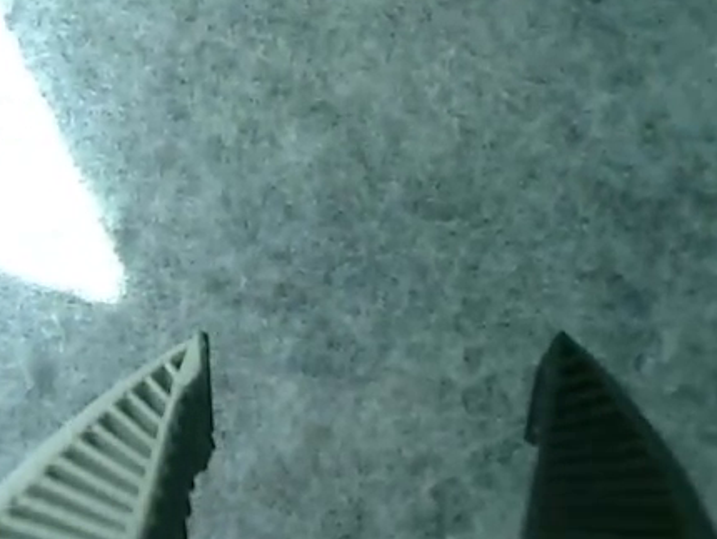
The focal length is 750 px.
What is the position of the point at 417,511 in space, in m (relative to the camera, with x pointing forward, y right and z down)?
(0.171, 0.013, 0.054)

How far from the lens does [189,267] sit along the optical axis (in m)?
0.160

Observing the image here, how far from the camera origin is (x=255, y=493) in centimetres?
16.8

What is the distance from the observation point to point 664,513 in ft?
0.292

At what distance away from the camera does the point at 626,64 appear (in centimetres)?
16.3

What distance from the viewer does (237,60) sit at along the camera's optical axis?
0.156 meters

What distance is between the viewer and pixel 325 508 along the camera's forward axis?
0.557 ft

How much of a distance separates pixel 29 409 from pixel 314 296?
2.66 inches

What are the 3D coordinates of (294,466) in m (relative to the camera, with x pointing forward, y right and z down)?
(0.168, -0.014, 0.044)

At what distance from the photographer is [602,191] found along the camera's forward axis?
16.6 cm

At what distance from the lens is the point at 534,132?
0.163 meters

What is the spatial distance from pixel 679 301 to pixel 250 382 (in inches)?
3.72

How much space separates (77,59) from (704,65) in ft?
0.428

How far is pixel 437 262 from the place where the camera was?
0.165 m

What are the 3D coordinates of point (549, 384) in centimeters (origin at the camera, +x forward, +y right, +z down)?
(11.8, 2.9, 1.8)

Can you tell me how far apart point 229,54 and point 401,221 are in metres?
0.051

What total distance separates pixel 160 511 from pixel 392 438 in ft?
0.271
